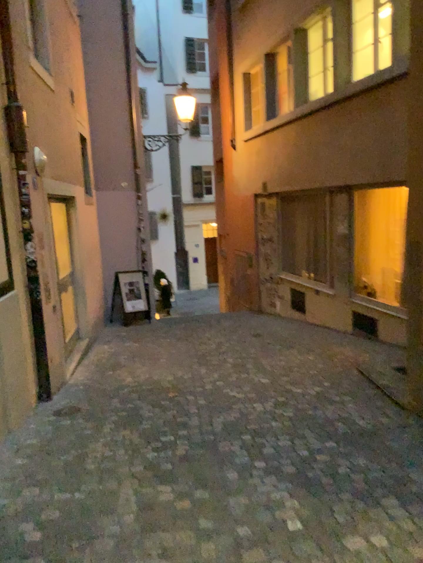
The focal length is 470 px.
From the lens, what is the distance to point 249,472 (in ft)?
9.41

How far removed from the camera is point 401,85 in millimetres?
3699

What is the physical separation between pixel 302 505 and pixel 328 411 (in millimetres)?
1408

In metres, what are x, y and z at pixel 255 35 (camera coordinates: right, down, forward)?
(0.31, -1.67, 3.26)

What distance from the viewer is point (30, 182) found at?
175 inches

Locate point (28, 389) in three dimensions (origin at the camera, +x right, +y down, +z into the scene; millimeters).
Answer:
(-1580, 992, 4078)

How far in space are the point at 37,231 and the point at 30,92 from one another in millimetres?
1451

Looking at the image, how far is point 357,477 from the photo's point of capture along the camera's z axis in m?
2.81

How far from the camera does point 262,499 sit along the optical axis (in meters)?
2.55

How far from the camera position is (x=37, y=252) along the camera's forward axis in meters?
4.67

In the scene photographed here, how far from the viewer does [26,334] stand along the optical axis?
4.18m

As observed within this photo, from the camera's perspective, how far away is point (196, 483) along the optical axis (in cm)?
273

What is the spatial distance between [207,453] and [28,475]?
1130mm

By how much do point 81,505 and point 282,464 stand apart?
4.08 ft

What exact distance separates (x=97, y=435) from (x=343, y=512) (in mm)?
1925

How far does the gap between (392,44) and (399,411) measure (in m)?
2.83

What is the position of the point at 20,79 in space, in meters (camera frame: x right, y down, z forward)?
(-1.78, -1.84, 4.39)

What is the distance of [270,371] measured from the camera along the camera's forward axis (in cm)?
490
